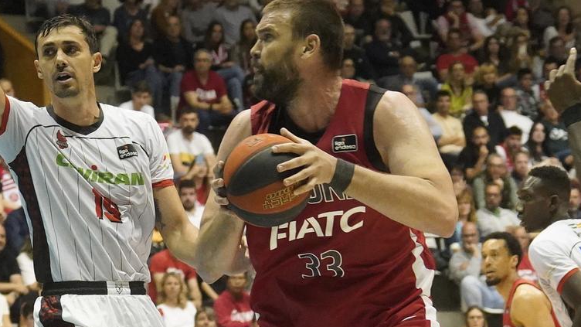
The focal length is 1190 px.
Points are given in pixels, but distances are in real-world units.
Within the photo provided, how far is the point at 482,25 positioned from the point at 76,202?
47.7 ft

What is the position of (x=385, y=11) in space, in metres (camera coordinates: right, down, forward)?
(1.49, -2.41, 18.72)

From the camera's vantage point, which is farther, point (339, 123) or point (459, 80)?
point (459, 80)

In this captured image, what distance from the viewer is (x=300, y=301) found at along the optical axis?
5029 mm

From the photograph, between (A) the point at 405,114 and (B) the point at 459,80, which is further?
(B) the point at 459,80

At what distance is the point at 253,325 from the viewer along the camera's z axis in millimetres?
12607

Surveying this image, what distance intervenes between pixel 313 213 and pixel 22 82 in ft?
40.8

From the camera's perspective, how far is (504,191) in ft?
51.0

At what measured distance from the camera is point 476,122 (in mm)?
16405

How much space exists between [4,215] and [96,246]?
7775 mm

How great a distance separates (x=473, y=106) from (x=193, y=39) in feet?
13.5

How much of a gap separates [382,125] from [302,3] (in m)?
0.62

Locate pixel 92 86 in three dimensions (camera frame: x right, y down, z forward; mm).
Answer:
(-982, -380, 5937)

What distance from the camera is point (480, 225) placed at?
49.3 ft

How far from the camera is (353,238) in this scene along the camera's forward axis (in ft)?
16.2

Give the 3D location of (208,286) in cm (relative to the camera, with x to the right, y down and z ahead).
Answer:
(-91, 138, 1342)

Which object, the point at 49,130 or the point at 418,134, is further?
the point at 49,130

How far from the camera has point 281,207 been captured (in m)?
4.54

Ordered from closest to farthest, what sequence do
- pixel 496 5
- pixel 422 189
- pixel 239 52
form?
pixel 422 189
pixel 239 52
pixel 496 5

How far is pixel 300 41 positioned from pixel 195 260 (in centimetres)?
115

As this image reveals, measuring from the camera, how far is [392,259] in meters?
5.04

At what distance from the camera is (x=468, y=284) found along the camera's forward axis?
45.6ft

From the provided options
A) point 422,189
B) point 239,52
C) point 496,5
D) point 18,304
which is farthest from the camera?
point 496,5
